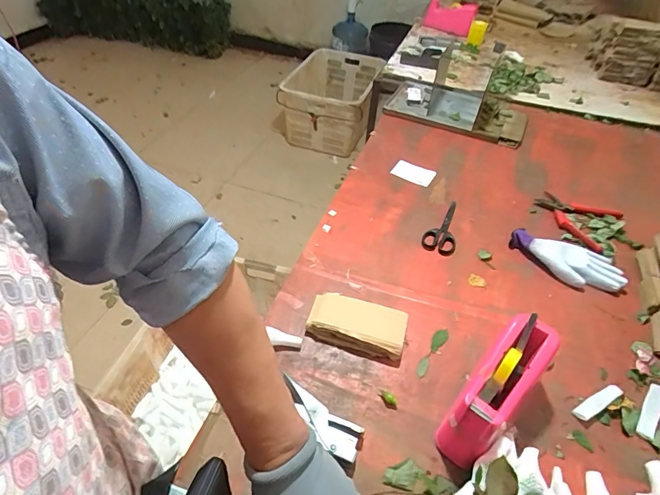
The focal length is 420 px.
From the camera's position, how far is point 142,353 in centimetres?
120.2

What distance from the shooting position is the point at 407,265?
79.1 cm

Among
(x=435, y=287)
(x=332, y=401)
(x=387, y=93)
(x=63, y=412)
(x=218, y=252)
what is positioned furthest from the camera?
(x=387, y=93)

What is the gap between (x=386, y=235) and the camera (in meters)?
0.844

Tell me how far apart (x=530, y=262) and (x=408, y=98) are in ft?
2.166

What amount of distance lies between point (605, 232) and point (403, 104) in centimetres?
63.7

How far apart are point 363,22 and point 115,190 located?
2639 mm

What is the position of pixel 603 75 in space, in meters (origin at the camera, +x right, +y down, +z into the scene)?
(0.951, -0.597, 1.472)

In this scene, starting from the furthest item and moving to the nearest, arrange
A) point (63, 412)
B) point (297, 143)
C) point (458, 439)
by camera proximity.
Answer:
point (297, 143) > point (458, 439) > point (63, 412)

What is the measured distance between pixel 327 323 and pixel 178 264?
36.0 cm

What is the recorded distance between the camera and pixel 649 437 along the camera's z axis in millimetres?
587

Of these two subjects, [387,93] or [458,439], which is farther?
[387,93]

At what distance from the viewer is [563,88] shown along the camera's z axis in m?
1.403

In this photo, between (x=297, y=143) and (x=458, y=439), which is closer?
(x=458, y=439)

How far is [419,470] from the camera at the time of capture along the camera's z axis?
0.539m

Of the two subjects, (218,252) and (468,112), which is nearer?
(218,252)

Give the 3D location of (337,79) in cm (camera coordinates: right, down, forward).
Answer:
(4.5, -103.4, 260.3)

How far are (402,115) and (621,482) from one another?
0.926 meters

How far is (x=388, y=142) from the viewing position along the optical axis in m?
1.111

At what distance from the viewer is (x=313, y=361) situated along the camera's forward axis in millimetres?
650

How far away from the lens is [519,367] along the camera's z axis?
560mm

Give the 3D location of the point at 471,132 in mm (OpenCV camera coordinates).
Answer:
(377, -309, 1131)

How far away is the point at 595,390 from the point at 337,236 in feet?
1.619
